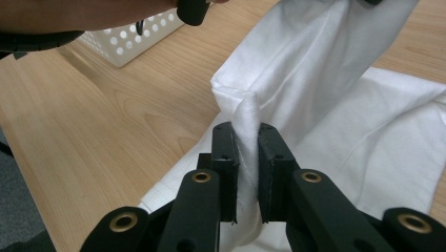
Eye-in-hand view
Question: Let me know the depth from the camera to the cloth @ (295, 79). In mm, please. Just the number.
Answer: 118

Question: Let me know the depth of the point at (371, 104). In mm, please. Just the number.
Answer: 203

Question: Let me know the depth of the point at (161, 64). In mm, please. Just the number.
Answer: 302

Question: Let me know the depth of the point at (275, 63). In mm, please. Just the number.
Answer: 118

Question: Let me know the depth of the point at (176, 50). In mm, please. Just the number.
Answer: 315

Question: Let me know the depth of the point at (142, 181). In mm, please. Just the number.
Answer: 202

